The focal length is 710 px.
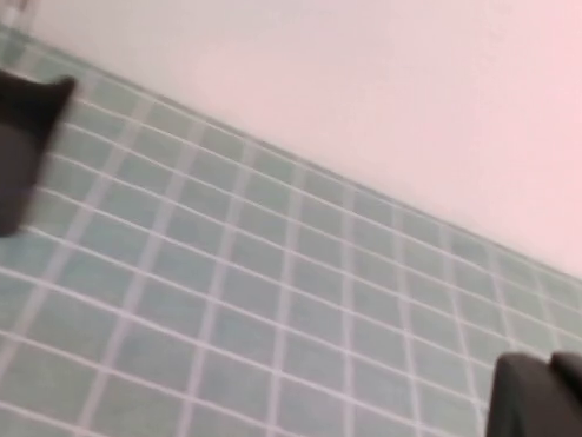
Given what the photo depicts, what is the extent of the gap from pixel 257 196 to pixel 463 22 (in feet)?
0.670

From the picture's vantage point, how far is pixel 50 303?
37.8cm

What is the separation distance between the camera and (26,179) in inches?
17.63

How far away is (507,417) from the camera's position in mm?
110

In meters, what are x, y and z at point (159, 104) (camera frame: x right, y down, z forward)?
(-0.108, -0.094, 0.584)

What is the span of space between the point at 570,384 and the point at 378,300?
1.348ft

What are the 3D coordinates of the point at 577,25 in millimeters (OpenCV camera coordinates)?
(214, -144, 547)

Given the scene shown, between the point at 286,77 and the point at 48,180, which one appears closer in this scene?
the point at 48,180

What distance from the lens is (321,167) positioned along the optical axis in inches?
24.58

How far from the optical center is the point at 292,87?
1.935 feet

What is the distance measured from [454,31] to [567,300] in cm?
25.7

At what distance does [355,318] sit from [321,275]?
0.134 ft

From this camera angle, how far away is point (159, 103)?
23.03 inches

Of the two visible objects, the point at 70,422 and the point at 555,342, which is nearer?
the point at 70,422

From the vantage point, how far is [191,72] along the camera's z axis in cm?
58.8

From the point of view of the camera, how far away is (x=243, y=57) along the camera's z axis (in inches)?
22.76

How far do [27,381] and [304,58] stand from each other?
0.344 m

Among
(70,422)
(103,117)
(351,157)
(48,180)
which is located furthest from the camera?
(351,157)

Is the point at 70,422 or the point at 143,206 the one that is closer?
the point at 70,422

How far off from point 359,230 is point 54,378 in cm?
29.4

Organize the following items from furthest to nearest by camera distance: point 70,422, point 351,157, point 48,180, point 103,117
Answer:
1. point 351,157
2. point 103,117
3. point 48,180
4. point 70,422

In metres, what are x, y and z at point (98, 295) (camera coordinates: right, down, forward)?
(-0.108, 0.043, 0.398)

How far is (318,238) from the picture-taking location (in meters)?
0.540
